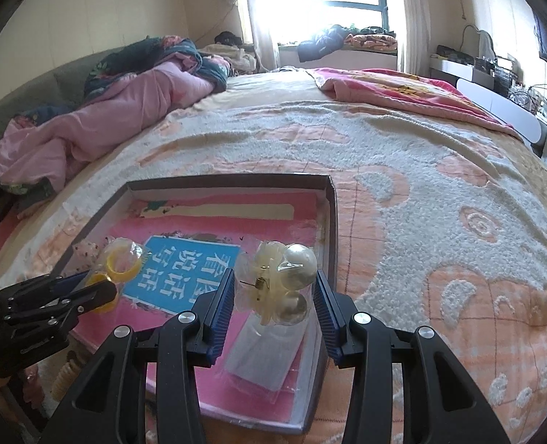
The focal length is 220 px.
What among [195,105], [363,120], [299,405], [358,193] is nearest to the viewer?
[299,405]

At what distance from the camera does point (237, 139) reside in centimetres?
41.9

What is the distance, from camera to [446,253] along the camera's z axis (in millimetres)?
171

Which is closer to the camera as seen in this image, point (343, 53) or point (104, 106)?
point (104, 106)

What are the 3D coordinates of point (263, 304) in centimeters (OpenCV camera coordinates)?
(-0.5, 4.5, 11.5)

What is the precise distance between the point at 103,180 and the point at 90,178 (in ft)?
0.341

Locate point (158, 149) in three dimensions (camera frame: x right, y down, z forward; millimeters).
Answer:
(-274, -173, 462)

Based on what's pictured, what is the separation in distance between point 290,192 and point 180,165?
24.7 cm

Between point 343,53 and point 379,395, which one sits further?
point 343,53

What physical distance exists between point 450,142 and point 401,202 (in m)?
0.254

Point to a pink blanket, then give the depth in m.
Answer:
(396, 86), 0.671 m

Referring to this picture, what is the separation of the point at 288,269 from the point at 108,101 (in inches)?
32.18

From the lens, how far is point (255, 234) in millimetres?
225

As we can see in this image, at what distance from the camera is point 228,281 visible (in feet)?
0.350

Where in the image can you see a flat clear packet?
(268, 352)

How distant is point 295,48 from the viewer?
195.3 centimetres

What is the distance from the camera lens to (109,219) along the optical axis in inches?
10.22

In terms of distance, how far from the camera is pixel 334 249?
153mm

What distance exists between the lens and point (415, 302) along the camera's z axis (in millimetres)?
145
